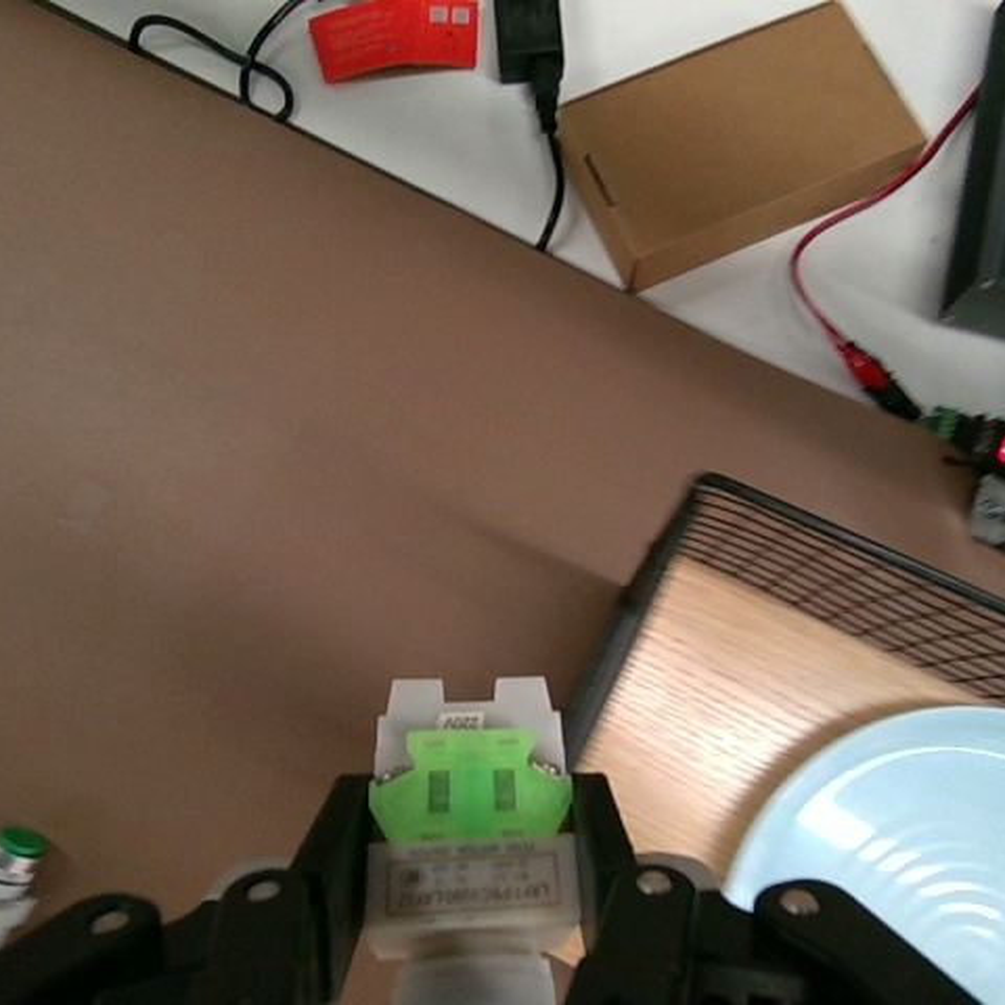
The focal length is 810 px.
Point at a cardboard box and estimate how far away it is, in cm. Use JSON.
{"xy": [740, 137], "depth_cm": 49.4}
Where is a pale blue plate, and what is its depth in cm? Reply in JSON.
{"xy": [991, 859], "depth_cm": 28.6}
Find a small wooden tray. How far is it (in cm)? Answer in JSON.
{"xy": [729, 691], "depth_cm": 30.5}
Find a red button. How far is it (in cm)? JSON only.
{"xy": [470, 735], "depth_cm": 14.8}
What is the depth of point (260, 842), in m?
0.450
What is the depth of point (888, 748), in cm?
28.8
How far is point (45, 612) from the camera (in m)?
0.483
